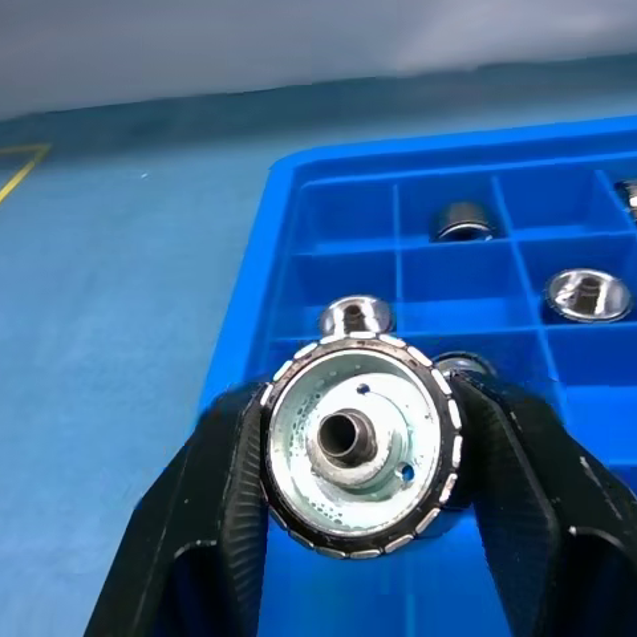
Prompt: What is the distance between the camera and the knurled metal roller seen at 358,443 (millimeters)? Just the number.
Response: 82

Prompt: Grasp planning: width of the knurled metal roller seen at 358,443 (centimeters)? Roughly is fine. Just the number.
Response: 3

